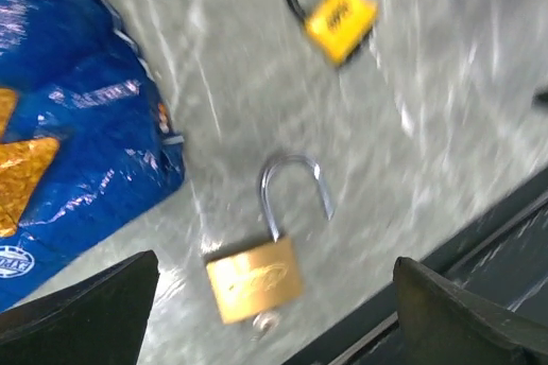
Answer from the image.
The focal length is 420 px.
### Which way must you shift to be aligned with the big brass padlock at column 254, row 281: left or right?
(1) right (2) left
2

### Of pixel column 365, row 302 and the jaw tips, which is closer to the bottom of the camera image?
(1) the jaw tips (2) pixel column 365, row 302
2

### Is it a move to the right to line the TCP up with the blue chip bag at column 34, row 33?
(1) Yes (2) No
2

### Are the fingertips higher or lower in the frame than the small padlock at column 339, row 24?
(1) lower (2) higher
1

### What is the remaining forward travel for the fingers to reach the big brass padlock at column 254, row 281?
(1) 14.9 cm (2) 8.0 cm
2

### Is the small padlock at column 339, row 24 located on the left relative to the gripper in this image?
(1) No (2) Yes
1

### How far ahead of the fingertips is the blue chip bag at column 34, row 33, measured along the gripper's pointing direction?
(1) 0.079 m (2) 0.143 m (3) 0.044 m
2

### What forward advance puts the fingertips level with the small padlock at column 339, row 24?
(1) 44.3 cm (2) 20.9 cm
2

